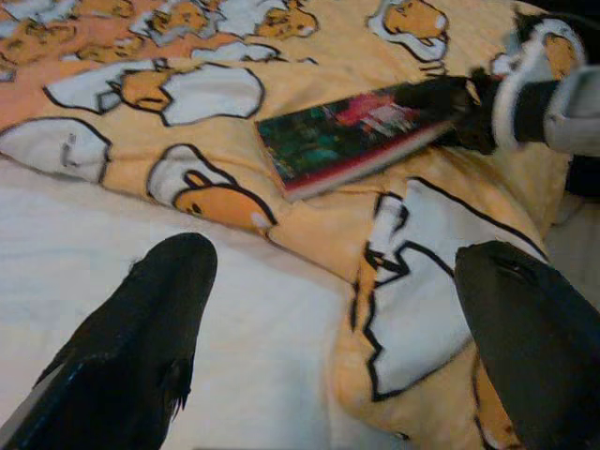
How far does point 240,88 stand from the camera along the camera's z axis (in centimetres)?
45.3

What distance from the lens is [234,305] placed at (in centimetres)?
32.1

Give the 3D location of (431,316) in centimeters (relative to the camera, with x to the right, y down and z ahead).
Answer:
(9.7, 6.5, 28.6)

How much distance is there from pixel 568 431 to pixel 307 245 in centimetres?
27.2

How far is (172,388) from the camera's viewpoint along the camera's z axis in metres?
0.074

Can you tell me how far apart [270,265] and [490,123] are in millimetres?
222

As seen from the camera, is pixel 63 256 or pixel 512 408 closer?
pixel 512 408

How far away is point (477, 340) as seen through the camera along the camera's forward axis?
90mm

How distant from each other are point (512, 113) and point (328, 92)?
0.746 ft

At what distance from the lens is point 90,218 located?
38.4 centimetres

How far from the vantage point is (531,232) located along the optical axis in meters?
0.349

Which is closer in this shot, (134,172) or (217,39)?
(134,172)

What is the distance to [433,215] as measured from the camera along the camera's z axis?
324 mm

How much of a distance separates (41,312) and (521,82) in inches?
17.17

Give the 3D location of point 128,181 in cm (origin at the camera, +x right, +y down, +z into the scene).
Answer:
(-17.4, -4.8, 37.9)

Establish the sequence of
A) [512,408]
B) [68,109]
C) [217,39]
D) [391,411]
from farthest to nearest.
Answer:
1. [217,39]
2. [68,109]
3. [391,411]
4. [512,408]

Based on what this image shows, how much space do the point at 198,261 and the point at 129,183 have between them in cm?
32.8

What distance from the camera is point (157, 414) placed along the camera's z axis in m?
0.068

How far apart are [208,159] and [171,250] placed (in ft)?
0.979

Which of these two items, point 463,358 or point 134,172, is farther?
point 134,172

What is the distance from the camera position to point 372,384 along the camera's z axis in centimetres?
25.3

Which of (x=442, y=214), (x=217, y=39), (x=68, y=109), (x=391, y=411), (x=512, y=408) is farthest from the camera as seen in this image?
(x=217, y=39)

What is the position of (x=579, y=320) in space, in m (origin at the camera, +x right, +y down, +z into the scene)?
(0.047, 0.015, 0.064)
